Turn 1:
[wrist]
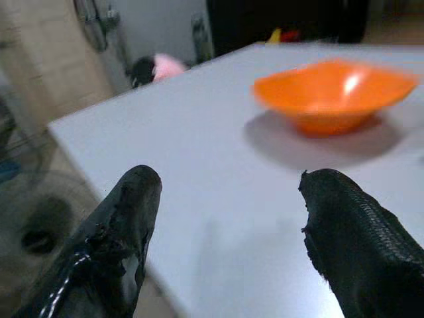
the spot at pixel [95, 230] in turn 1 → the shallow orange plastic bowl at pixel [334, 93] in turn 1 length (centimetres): 42.7
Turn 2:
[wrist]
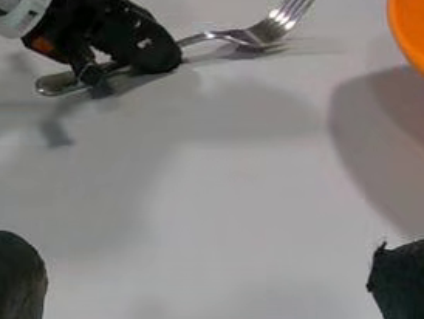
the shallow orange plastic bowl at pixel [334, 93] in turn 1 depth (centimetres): 41.1
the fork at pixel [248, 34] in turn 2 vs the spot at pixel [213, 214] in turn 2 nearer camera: spot at pixel [213, 214] in turn 2
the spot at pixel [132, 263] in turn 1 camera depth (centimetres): 6.8
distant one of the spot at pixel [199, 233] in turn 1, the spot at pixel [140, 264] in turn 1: spot at pixel [199, 233] in turn 1
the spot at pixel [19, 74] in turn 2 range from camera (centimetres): 38.6
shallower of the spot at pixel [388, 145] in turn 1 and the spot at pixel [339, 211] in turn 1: spot at pixel [339, 211] in turn 1
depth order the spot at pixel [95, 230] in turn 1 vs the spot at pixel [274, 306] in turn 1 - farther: spot at pixel [274, 306] in turn 1
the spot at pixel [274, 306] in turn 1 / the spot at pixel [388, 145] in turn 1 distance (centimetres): 25.0
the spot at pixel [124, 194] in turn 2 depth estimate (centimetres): 30.6
